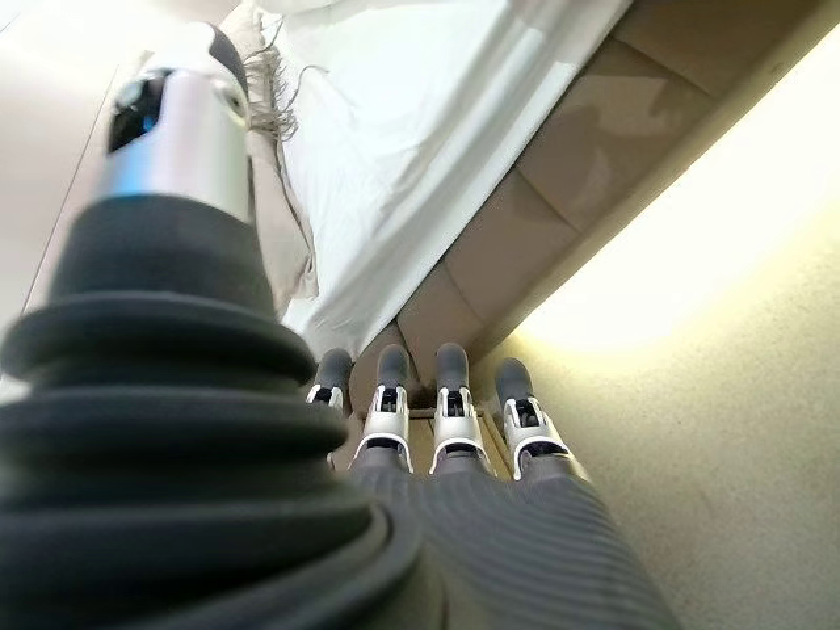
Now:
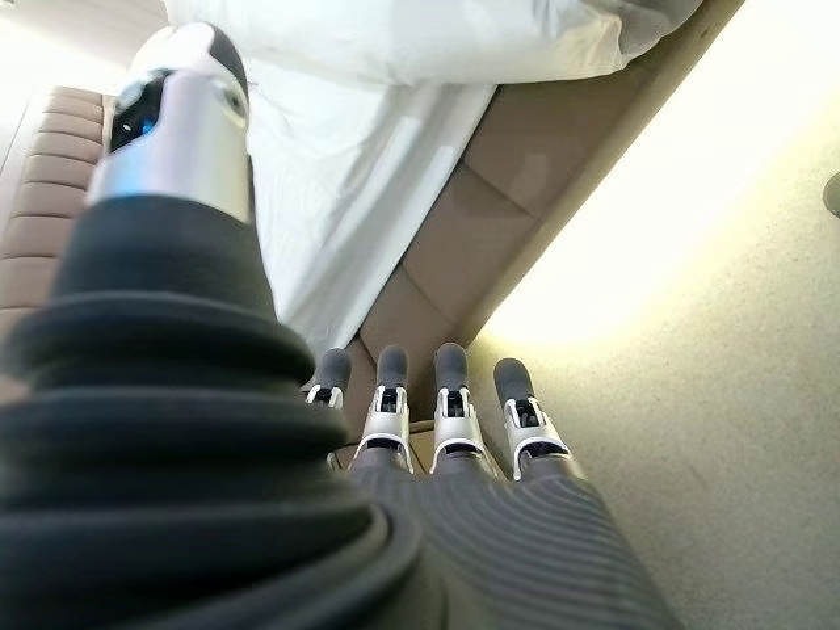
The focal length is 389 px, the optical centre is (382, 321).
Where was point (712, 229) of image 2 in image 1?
[760, 261]
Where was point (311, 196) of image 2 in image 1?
[366, 188]
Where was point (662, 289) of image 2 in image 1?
[700, 315]
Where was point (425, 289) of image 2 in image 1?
[464, 287]
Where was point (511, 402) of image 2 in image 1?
on the gripper
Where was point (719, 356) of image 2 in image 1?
[747, 389]
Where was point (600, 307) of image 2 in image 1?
[635, 325]
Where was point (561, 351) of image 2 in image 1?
[590, 362]
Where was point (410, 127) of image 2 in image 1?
[467, 133]
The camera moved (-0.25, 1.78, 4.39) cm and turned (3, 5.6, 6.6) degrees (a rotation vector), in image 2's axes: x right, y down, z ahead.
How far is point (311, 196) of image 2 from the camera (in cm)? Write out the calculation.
Same point in image 1: (366, 188)
Lens distortion: small
Without the rotation = (366, 188) rotated by (-3, -5.6, -6.6) degrees = (314, 214)
Parallax in y = 214 − 196 = 18 px
Pixels from centre = 214 − 321 = -107 px
Depth = (focal length × move down − pixels from centre × move ahead) ÷ parallax = (389 × 1.78 − (-107) × 4.39) ÷ 18 = (692.42 − (-469.73)) ÷ 18 = 1162.15 ÷ 18 = 64.6 cm
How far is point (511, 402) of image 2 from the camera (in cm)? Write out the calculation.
Same point in image 1: it moves with the camera, so can't triangulate
Depth by eye ≈ 15.6 cm
